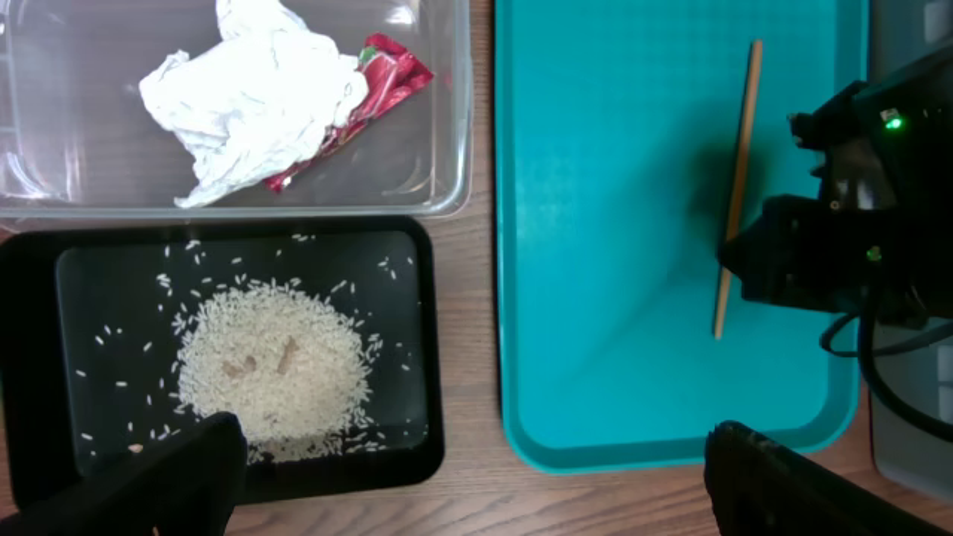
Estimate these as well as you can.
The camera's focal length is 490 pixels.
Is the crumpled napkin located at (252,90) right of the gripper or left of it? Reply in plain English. Horizontally, the crumpled napkin located at (252,90) is offset from the gripper to the left.
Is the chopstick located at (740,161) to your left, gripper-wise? Nope.
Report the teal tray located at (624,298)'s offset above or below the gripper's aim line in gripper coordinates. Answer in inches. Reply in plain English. The up/down offset of the teal tray located at (624,298) from the tool axis, in the gripper's frame, is 4.6in down.
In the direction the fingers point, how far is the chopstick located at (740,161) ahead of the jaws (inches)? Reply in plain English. In the gripper's forward direction, the gap from the tips to the chopstick located at (740,161) measures 12.5in.
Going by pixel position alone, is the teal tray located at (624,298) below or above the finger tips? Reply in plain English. In the shot, the teal tray located at (624,298) is above the finger tips.
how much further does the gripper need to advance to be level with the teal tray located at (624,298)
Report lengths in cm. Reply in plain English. Depth-wise, along the approach, the teal tray located at (624,298) lies in front of the fingers by 26.5cm.
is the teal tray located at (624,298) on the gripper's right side Yep.
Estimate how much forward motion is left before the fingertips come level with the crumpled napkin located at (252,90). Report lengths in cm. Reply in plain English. Depth-wise, along the approach, the crumpled napkin located at (252,90) lies in front of the fingers by 25.1cm.
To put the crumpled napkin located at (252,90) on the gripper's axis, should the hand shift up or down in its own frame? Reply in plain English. For pointing at the crumpled napkin located at (252,90), the required vertical shift in the gripper's frame is up.
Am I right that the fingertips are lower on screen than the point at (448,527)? Nope.
